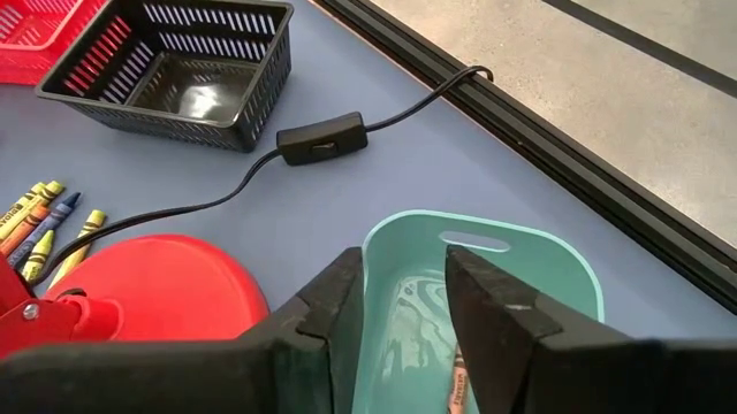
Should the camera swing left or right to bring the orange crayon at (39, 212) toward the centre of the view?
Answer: left
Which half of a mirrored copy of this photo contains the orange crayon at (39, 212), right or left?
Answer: right
